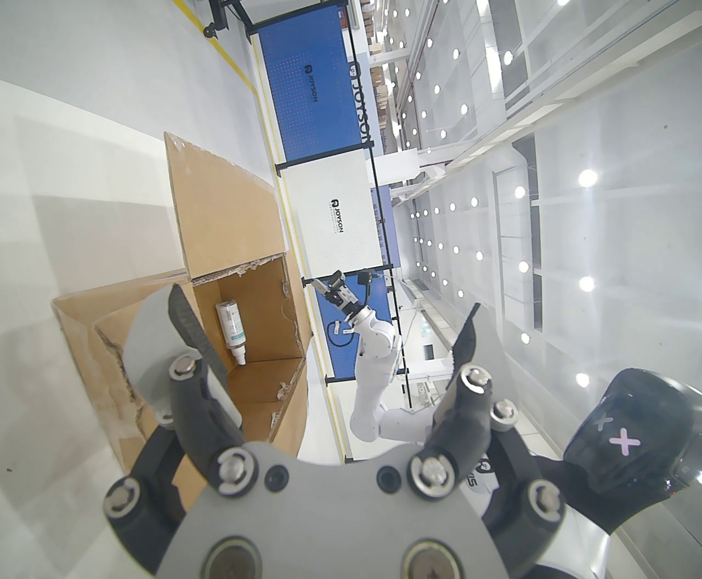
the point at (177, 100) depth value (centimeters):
147
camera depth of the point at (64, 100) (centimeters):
81
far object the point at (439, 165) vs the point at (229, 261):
point at (439, 165)
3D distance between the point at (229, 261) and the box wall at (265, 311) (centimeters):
28
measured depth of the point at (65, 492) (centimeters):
21
